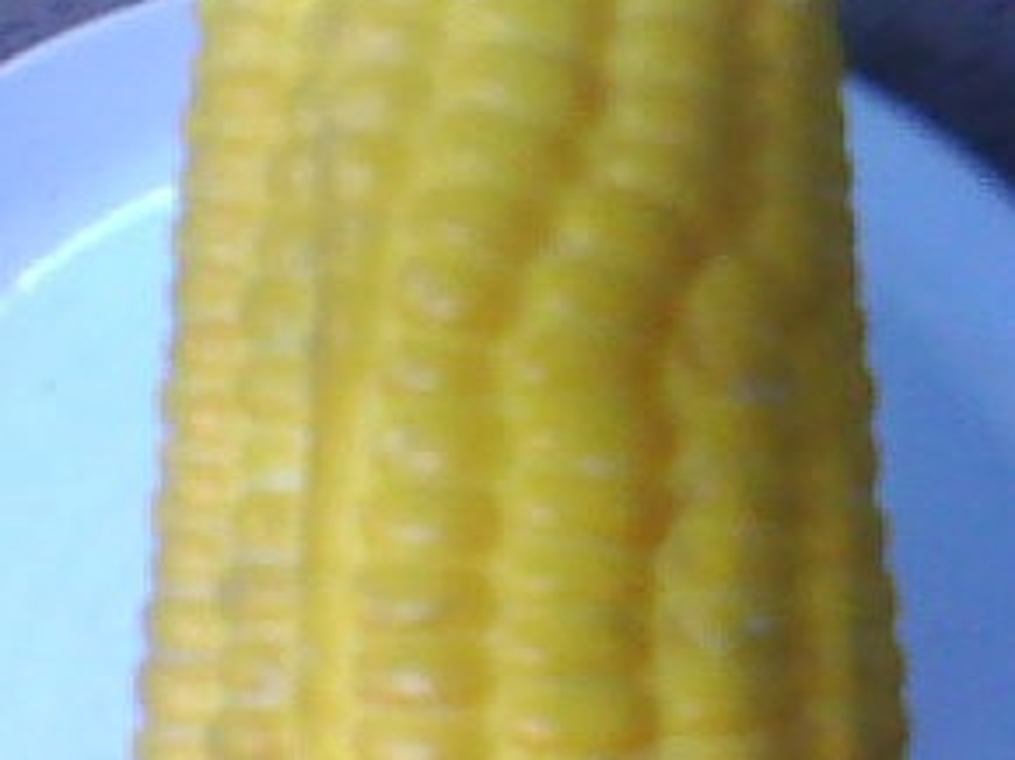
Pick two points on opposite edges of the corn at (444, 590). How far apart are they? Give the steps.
Actual span ~ 4.1 cm
Endpoints: (159, 590), (887, 590)
Apparent span = 887 - 159 = 728 px
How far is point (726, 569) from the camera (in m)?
0.089
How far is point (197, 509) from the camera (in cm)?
9.8
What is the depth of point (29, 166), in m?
0.198
